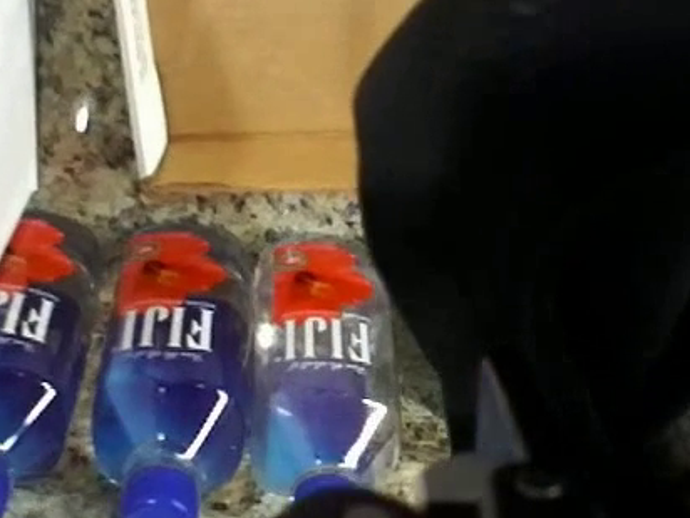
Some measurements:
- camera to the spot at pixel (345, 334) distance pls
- It's about 54.0 cm away.
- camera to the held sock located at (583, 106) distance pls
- It's about 13.0 cm away.
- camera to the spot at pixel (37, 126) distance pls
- It's about 57.3 cm away.
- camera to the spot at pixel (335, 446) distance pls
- It's about 51.0 cm away.
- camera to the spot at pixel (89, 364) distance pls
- It's about 54.3 cm away.
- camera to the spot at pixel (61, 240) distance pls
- It's about 57.9 cm away.
